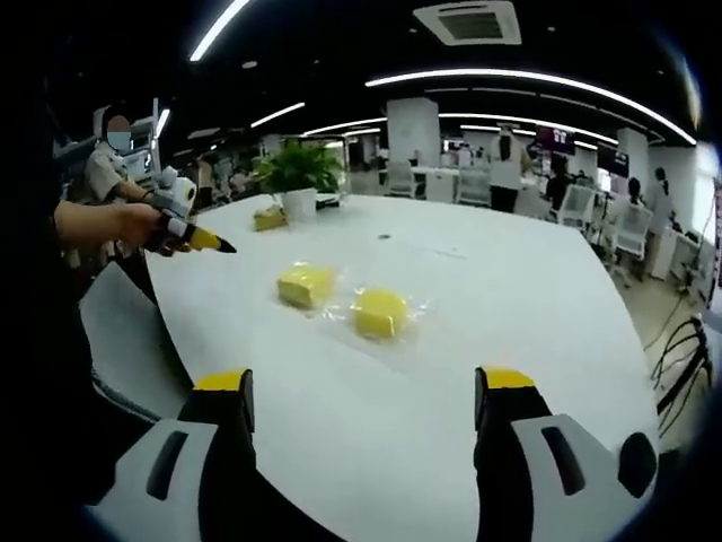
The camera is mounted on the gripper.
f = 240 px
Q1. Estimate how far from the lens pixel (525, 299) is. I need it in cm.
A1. approx. 37 centimeters

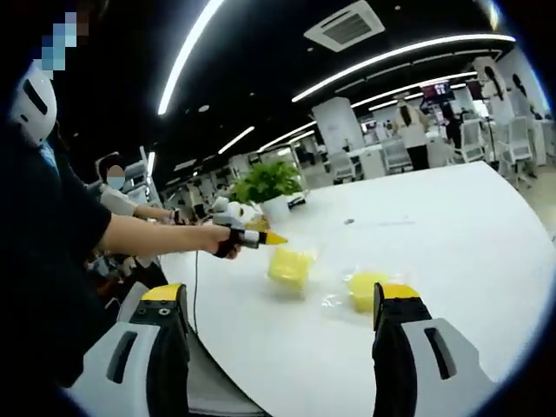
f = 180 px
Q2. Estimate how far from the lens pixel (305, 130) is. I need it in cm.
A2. approx. 532 centimeters

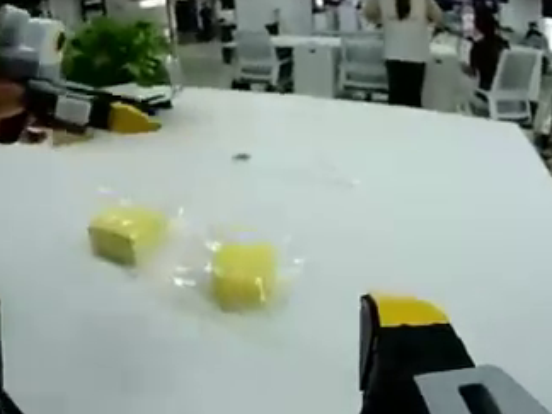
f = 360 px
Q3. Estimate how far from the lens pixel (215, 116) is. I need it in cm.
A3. approx. 102 centimeters

